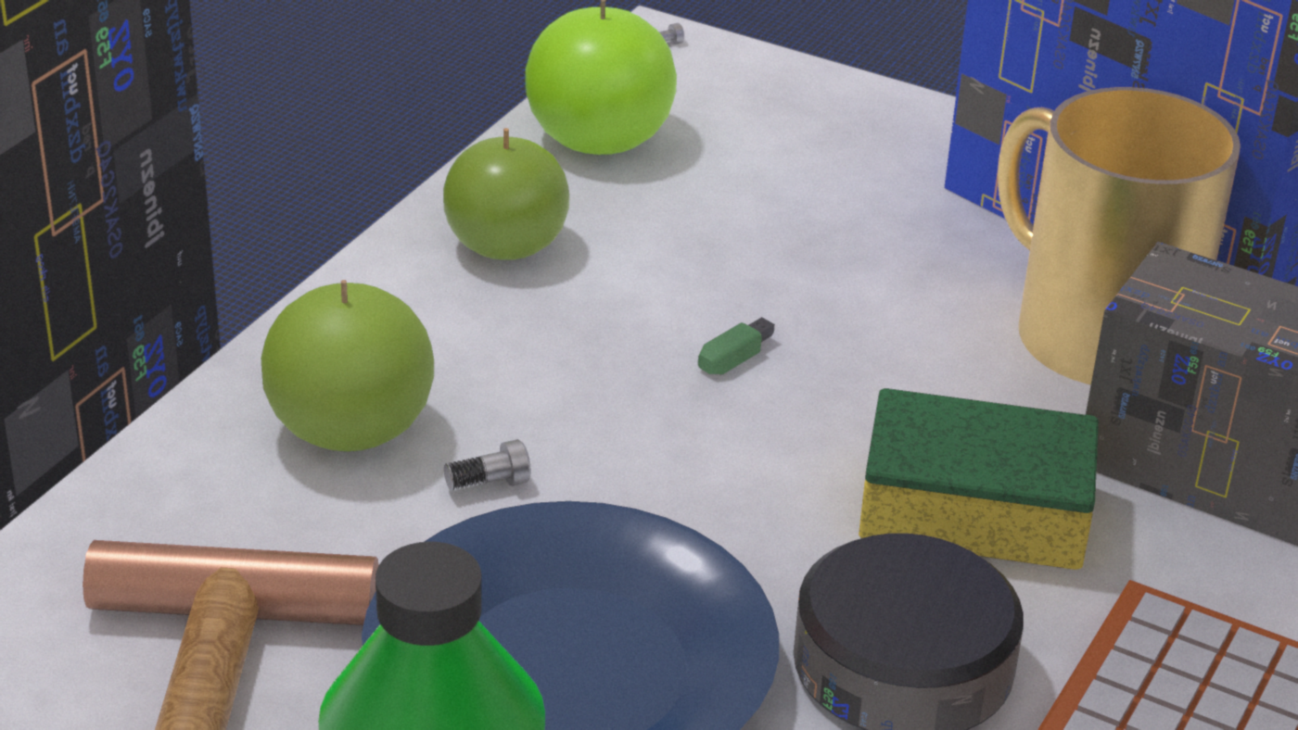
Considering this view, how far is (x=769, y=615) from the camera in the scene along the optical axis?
904mm

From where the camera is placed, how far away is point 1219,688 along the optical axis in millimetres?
888

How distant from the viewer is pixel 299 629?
36.15 inches

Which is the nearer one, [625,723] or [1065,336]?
[625,723]

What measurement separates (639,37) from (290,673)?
41.4 centimetres

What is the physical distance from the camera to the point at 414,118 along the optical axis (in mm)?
3002

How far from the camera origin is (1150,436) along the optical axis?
989 millimetres

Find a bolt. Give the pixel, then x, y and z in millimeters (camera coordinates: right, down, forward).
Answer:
[491,467], at (-65, 42, 982)

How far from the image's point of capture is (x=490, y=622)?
919 mm

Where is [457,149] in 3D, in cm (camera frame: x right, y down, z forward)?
(-23.8, -26.8, 294.4)

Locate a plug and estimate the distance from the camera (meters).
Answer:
(734, 346), 1.059 meters

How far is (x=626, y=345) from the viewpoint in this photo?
3.535ft

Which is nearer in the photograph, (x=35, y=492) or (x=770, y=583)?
(x=770, y=583)

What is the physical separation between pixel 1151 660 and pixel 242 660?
0.34m

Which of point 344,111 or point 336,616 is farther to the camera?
point 344,111

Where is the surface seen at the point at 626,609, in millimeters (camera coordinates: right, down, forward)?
(-9, 96, 928)

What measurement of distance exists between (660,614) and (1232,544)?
0.24 metres

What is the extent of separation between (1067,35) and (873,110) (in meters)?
0.18

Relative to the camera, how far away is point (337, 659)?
906 mm
